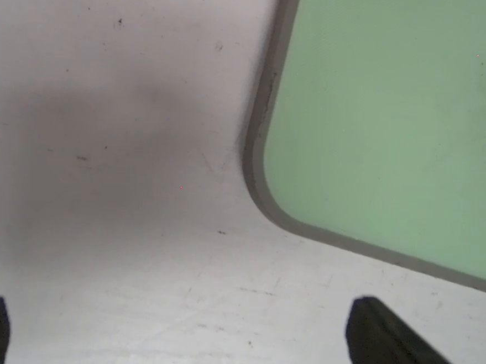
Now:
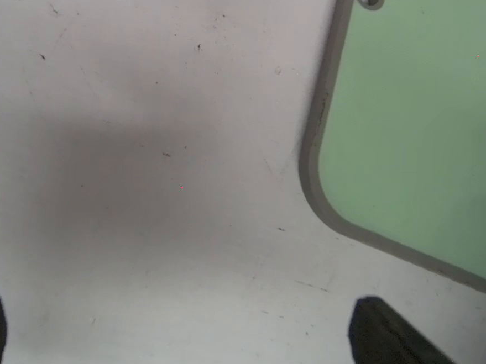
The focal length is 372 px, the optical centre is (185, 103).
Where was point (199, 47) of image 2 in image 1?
[121, 22]
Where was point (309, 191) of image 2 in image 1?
[253, 188]
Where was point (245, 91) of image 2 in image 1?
[179, 74]
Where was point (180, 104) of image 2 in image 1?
[97, 94]
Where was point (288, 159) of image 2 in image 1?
[231, 152]
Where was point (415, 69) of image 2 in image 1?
[379, 37]
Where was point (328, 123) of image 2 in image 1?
[276, 108]
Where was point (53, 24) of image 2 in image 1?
out of view
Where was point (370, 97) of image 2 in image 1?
[325, 74]
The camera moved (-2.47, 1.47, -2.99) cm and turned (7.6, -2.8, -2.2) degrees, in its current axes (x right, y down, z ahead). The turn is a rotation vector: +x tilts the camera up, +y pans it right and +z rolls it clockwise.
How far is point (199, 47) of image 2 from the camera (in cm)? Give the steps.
Same point in image 1: (121, 22)
Lens distortion: small
With the camera's turn undone = (121, 22) rotated by (-7.6, 2.8, 2.2) degrees = (143, 71)
Disparity in x = 143 - 199 = -56 px
Pixels from centre = 143 - 185 = -42 px
Depth = (focal length · move right - pixels from centre · move ahead) / disparity = (372 · (-2.47) - (-42) · (-2.99)) / (-56) = (-918.84 - 125.58) / (-56) = -1044.42 / (-56) = 18.7 cm
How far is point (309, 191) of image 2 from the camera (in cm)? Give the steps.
Same point in image 1: (253, 188)
Lens distortion: small, but non-square pixels can throw off triangulation
Depth by eye ≈ 17.5 cm
